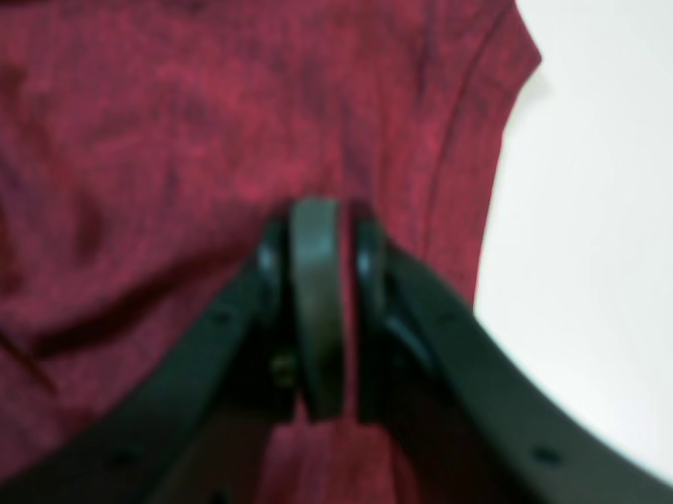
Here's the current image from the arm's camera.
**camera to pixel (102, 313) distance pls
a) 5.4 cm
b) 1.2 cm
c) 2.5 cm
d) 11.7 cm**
d

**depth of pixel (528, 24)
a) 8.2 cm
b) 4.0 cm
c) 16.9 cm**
c

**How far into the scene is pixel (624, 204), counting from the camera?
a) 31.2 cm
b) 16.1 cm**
b

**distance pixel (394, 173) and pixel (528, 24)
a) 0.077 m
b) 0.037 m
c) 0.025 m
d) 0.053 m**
a

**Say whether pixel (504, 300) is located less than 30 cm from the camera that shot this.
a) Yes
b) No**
a

